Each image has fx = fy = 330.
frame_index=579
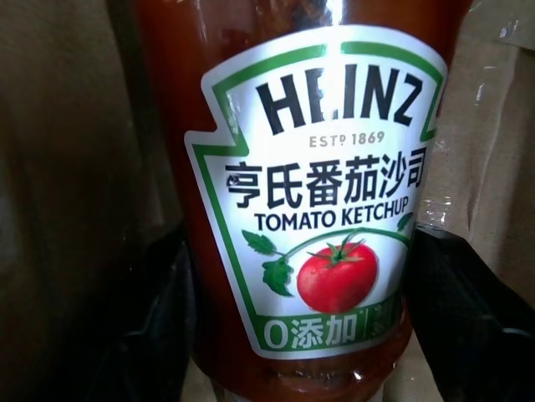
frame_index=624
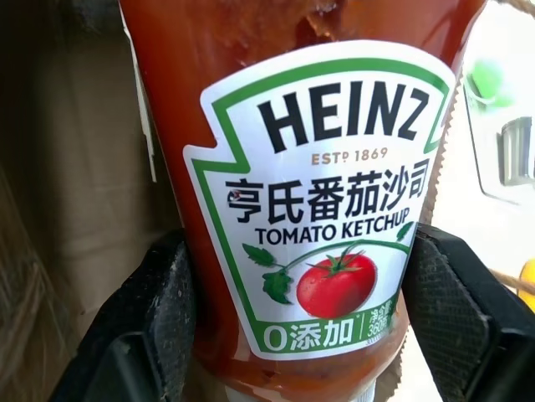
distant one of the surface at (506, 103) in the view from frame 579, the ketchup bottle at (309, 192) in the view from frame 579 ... The surface at (506, 103) in the view from frame 579.
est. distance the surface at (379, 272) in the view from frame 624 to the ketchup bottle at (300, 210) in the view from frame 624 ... 2.5 cm.
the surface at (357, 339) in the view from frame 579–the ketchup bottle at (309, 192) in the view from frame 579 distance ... 3.8 cm.
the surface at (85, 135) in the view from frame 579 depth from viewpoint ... 7.6 cm.
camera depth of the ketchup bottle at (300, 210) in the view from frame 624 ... 6.1 cm.
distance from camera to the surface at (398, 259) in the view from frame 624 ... 7.3 cm.
